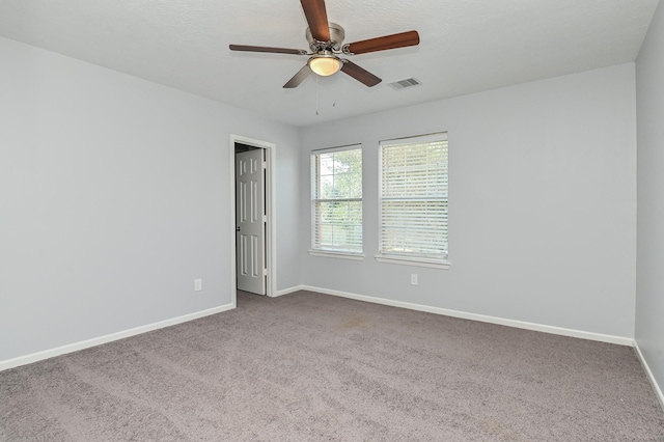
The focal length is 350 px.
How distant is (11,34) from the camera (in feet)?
8.53

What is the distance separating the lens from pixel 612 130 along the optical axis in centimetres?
315

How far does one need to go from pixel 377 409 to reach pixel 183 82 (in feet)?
11.1

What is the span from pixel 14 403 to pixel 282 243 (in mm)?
3295

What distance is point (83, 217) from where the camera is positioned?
122 inches

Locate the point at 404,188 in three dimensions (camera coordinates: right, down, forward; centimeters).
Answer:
(91, -41, 443)

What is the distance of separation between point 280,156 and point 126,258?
8.07ft

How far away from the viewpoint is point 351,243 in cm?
495

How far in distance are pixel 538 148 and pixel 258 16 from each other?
2.86 meters

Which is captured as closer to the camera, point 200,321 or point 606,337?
point 606,337

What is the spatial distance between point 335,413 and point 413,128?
3.32m

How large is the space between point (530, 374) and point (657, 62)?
2.29m

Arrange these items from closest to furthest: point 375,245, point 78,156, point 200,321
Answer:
point 78,156, point 200,321, point 375,245

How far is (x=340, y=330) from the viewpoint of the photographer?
3.57 m

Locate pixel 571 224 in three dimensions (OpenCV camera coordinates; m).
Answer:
(2.27, 0.03, 3.35)

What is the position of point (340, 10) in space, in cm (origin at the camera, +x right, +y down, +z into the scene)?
(6, -136, 228)

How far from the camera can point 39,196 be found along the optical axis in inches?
112

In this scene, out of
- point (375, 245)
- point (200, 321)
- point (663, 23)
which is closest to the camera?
point (663, 23)

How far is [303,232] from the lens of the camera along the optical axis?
540cm

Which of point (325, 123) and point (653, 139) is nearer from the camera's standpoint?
point (653, 139)

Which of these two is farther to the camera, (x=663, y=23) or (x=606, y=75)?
(x=606, y=75)

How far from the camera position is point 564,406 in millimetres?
2168

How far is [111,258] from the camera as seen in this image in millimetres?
3266
